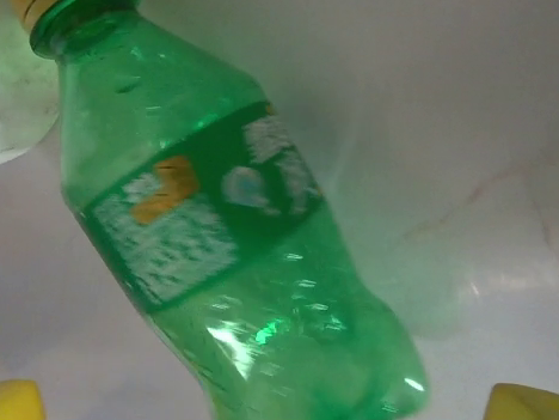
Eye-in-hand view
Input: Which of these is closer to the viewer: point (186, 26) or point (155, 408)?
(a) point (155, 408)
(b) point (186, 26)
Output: (b) point (186, 26)
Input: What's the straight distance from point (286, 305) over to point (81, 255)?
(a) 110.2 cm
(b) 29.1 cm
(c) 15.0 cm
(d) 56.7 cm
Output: (c) 15.0 cm
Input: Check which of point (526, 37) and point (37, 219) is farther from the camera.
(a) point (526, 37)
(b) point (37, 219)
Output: (b) point (37, 219)
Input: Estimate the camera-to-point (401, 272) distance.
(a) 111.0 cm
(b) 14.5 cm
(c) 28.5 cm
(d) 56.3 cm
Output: (b) 14.5 cm
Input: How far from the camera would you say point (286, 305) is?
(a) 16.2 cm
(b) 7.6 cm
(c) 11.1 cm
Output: (c) 11.1 cm
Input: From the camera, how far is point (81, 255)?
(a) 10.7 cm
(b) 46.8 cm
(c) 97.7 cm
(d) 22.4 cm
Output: (d) 22.4 cm
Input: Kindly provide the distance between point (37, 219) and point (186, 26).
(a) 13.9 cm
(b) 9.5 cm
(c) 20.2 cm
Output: (a) 13.9 cm
